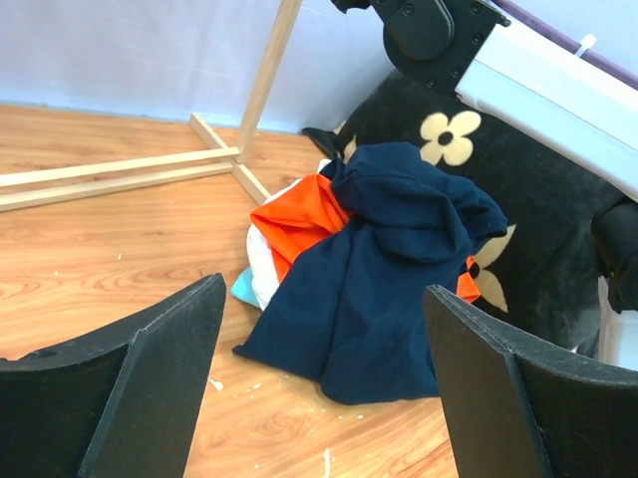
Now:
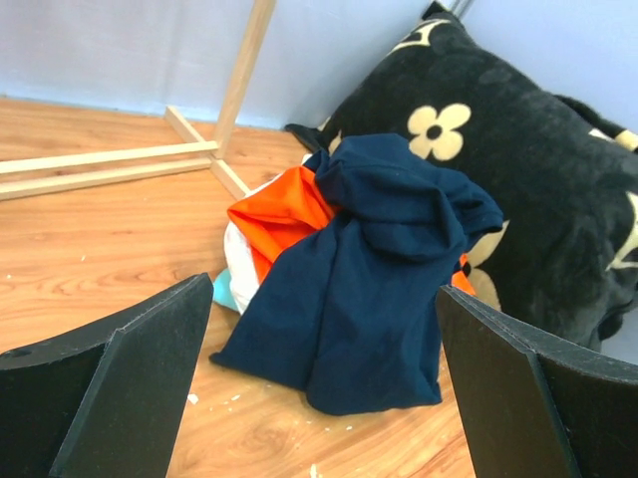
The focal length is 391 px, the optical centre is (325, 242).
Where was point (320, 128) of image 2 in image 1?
[336, 132]
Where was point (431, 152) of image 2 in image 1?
[442, 158]
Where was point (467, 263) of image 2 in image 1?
[474, 265]
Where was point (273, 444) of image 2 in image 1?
[291, 429]
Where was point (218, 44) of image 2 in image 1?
[240, 53]
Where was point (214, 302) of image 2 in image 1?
[235, 299]
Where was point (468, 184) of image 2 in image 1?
[475, 191]
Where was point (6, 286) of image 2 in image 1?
[54, 282]
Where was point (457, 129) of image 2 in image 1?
[467, 136]
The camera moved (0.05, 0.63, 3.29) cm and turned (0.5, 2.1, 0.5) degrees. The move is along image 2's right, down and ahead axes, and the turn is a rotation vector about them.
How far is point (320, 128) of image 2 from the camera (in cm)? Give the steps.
Match in image 1: (336, 132)
Lens distortion: small
Corrected for the turn = (336, 132) rotated by (-0.5, -2.1, -0.5) degrees = (321, 136)
Disparity in y = 136 - 128 = 8 px, too small to triangulate
Depth ≈ 89.5 cm
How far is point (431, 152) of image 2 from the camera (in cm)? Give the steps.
Match in image 1: (442, 158)
Lens distortion: small
Corrected for the turn = (442, 158) rotated by (-0.5, -2.1, -0.5) degrees = (426, 161)
Disparity in y = 161 - 152 = 9 px, too small to triangulate
Depth ≈ 61.3 cm
